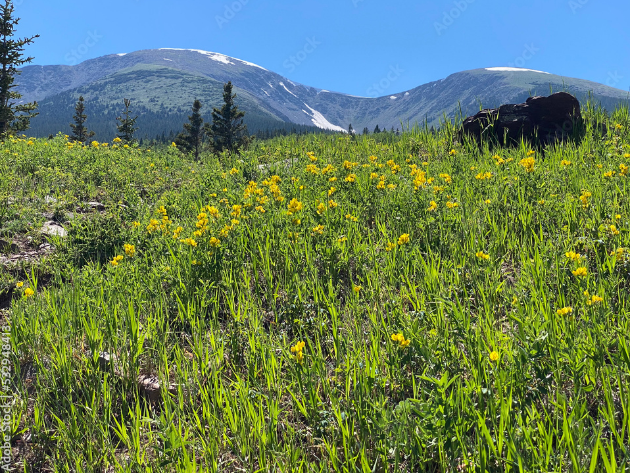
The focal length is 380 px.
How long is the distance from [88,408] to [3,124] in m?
46.5

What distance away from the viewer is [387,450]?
6.62ft

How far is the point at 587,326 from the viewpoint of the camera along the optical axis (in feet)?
8.16

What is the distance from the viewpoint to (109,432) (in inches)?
106

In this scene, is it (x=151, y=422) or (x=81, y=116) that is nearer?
(x=151, y=422)

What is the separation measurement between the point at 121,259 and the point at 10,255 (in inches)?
83.2

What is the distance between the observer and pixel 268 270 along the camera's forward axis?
13.3 feet

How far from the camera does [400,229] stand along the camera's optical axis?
4567mm

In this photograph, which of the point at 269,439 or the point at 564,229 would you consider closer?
the point at 269,439

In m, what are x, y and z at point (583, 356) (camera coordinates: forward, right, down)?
(2.30, 1.66, 0.74)

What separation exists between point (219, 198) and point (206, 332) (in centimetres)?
360

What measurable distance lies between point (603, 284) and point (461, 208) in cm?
191

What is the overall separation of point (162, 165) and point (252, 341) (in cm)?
847

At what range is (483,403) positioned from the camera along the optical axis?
2213mm

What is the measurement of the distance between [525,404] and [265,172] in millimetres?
6852

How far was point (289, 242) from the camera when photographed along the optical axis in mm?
4380

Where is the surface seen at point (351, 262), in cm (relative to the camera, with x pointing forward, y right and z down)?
(418, 41, 28)

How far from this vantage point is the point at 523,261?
11.3ft

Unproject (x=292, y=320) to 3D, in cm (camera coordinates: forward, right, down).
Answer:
(343, -21, 76)

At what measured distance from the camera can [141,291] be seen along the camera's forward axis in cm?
382

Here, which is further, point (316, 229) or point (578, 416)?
point (316, 229)

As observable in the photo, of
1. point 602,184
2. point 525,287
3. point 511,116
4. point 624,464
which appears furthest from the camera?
point 511,116

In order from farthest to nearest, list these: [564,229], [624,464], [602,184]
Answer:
1. [602,184]
2. [564,229]
3. [624,464]
